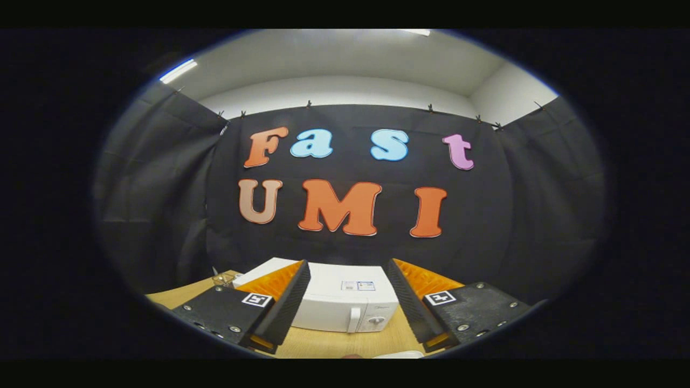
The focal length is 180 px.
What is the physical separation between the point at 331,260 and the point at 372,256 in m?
0.200

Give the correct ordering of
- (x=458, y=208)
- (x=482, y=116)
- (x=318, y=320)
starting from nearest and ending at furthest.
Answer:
(x=318, y=320), (x=458, y=208), (x=482, y=116)

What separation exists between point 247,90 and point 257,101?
0.364 metres

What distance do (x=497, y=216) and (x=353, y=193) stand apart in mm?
836

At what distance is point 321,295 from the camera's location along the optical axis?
38.1cm

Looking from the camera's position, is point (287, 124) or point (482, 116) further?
point (482, 116)

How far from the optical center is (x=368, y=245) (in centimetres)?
80.2

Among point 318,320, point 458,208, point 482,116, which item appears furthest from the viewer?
point 482,116

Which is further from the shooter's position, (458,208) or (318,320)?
(458,208)

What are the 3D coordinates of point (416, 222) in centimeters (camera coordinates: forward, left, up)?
(79.1, -31.5, -11.5)

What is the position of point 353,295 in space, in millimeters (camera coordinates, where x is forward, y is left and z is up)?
(393, -10, -276)

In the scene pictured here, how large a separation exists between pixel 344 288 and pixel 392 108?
40.86 inches

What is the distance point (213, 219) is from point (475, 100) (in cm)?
278.4

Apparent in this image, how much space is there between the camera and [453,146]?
2.685 feet

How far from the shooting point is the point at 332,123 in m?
0.898

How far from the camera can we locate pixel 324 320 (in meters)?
0.367

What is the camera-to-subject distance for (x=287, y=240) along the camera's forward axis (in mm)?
846

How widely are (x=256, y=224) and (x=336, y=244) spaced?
0.460 meters

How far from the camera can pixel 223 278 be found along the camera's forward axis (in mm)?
584

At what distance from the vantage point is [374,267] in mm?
639

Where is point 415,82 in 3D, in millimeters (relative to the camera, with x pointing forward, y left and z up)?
(1397, -722, 1492)

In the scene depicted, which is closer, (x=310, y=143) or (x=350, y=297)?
(x=350, y=297)

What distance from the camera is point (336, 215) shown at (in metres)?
0.832
